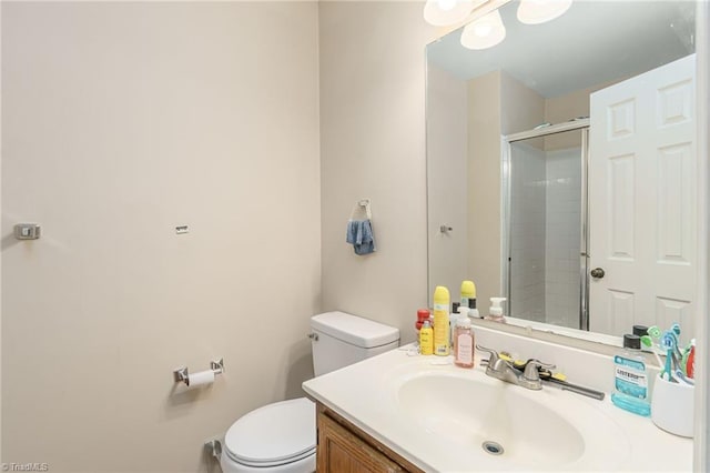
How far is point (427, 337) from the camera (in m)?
1.145
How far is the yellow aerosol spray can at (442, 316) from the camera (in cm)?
114.6
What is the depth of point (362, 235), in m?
1.506
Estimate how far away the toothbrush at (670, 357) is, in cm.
72.9
